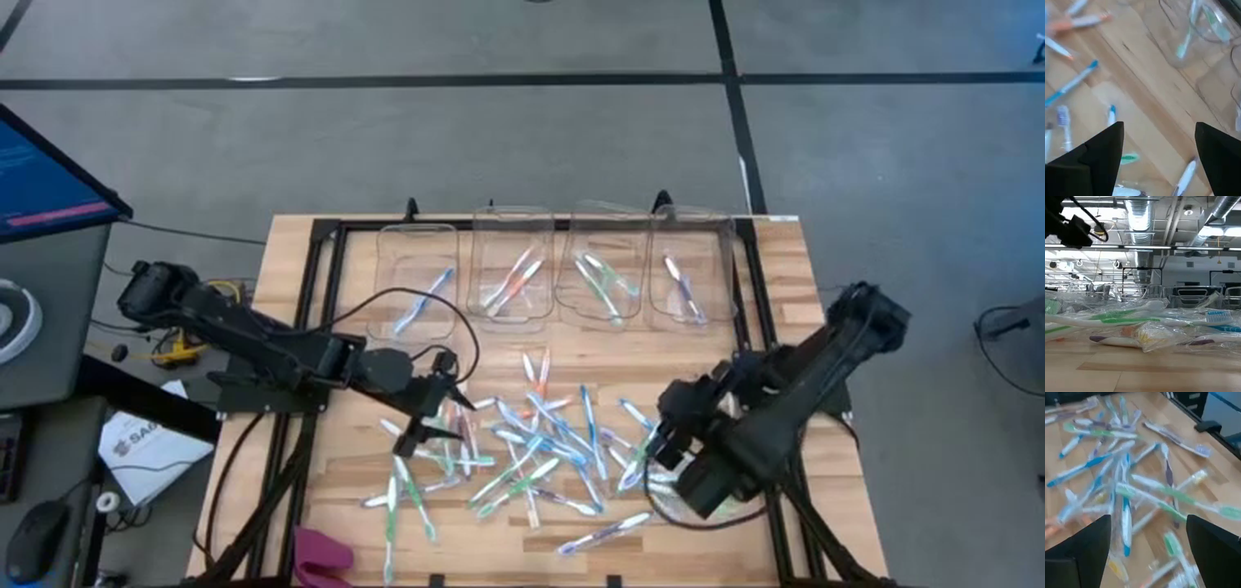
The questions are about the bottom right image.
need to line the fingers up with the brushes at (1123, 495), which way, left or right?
The side of the gripper that the brushes at (1123, 495) is on is the left.
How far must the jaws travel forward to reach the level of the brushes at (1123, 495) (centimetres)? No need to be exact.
Moving straight along its axis, the tool tip reaches the level of the brushes at (1123, 495) after 14 cm.
